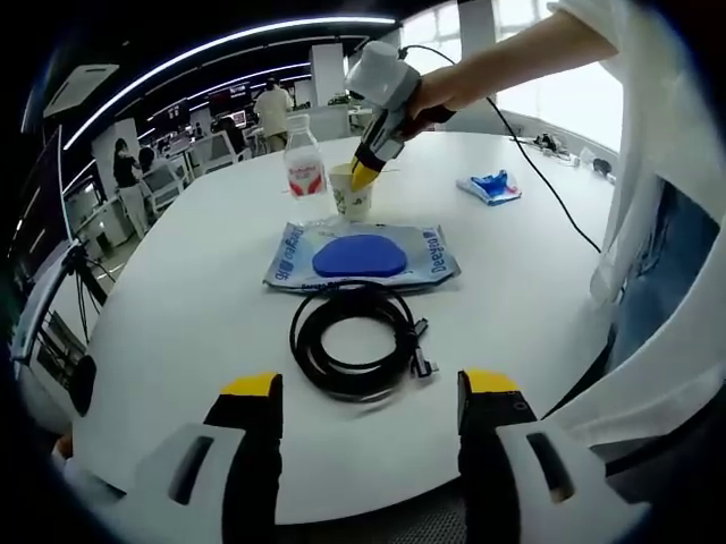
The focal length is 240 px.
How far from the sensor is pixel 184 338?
8.30 inches

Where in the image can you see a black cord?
(550,187)

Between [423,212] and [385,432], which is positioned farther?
[423,212]

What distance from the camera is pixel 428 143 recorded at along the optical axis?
850mm

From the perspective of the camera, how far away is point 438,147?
0.783m

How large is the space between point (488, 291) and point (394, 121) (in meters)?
0.223

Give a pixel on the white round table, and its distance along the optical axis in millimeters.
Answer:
[533,295], 233 millimeters

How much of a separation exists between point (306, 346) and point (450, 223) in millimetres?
277

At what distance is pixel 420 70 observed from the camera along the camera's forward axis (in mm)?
3032

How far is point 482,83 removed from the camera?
0.196 metres

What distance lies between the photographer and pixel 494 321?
0.700 feet

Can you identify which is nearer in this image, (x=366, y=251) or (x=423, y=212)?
(x=366, y=251)

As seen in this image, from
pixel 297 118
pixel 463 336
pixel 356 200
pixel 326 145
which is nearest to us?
pixel 463 336

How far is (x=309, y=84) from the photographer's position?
15.133ft

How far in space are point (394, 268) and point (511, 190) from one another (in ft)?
1.264

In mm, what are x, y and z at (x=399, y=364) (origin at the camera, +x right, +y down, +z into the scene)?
(22, 72, 171)

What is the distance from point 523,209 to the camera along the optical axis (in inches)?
15.66

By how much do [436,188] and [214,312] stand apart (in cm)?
45.2

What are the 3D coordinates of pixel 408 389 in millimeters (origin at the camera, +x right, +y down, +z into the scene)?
(31, 96, 172)
